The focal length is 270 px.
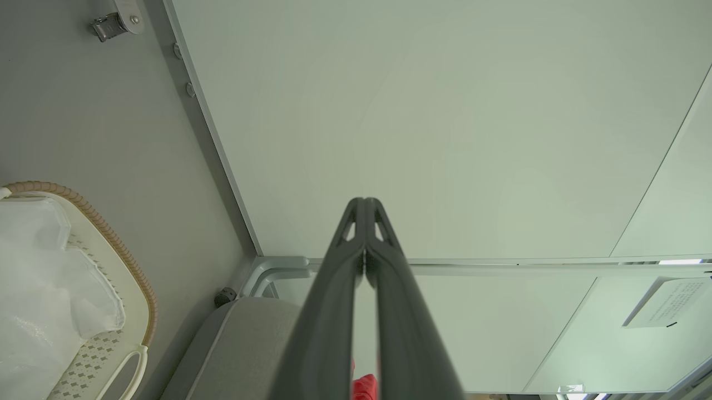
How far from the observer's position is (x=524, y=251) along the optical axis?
2.667ft

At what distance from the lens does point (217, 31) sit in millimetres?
575

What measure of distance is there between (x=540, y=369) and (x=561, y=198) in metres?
0.95

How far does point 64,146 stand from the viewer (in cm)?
41.9

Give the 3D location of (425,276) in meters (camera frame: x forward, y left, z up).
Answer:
(0.883, -0.222, -0.290)

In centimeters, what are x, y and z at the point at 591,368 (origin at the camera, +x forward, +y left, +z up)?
(112.5, -102.1, -79.3)

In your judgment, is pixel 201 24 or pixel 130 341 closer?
pixel 130 341

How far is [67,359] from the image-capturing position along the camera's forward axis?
1.182ft

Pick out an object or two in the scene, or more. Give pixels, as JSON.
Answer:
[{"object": "red scrap", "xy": [364, 388]}]

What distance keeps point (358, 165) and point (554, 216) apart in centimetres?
55.4

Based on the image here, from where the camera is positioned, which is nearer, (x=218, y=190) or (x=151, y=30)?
(x=151, y=30)

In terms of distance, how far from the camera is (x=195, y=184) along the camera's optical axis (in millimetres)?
731

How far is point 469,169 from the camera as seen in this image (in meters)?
0.69

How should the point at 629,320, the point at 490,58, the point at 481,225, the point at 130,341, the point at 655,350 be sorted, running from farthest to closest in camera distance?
1. the point at 655,350
2. the point at 629,320
3. the point at 481,225
4. the point at 490,58
5. the point at 130,341

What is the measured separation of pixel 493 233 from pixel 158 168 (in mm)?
891

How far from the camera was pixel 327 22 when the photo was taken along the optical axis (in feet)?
1.81

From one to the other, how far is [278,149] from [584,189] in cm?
79.7

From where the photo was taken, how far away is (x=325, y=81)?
0.62 metres
